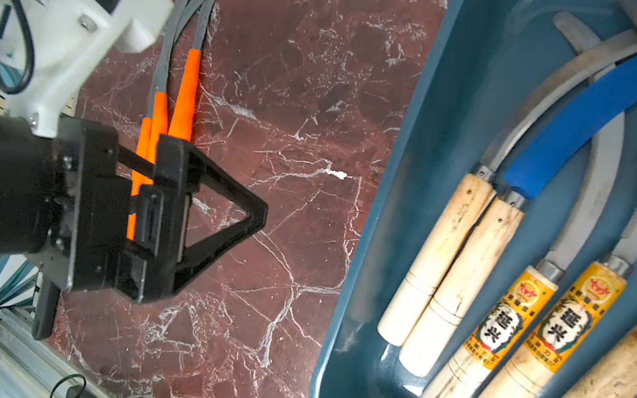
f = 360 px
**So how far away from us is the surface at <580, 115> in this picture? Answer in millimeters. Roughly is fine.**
Approx. 224 mm.

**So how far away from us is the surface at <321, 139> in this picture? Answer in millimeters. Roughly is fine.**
Approx. 332 mm.

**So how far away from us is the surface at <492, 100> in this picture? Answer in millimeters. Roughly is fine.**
Approx. 260 mm.

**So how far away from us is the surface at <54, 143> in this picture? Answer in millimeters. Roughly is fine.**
Approx. 162 mm.

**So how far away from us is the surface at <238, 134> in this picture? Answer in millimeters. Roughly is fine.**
Approx. 380 mm.

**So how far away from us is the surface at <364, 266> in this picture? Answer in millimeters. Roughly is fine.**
Approx. 228 mm.

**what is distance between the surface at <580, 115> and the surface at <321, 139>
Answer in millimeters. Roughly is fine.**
Approx. 195 mm.

